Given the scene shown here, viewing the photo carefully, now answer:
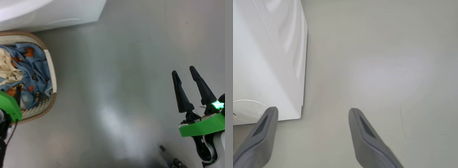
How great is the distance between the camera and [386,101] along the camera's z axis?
456 millimetres

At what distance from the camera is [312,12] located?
2.547 feet

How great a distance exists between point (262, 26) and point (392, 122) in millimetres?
328

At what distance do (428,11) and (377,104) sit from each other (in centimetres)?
41.5

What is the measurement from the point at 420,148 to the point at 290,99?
0.887 ft

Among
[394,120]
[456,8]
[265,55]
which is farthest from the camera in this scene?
[456,8]

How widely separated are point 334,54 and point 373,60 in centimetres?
12.3

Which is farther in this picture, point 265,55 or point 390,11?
point 390,11

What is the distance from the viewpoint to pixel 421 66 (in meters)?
0.51

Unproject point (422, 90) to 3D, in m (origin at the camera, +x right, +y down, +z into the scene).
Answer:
(0.176, 0.016, 0.466)

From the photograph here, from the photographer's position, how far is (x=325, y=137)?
409 mm

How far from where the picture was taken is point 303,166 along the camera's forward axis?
37.2cm

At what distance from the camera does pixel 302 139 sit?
410 millimetres

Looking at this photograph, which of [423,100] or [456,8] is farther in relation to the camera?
[456,8]

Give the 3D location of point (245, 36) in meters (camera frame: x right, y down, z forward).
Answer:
(-0.133, -0.065, 0.222)

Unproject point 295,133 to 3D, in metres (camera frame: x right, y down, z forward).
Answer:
(-0.120, 0.121, 0.420)

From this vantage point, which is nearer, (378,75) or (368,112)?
(368,112)

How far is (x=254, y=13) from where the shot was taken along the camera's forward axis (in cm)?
23.8

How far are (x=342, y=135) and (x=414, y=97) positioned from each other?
18.9 centimetres

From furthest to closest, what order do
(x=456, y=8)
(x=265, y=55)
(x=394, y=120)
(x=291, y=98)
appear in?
(x=456, y=8), (x=394, y=120), (x=291, y=98), (x=265, y=55)

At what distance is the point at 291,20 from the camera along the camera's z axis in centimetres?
43.4

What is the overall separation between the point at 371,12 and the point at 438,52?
11.66 inches

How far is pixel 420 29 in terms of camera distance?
612 mm
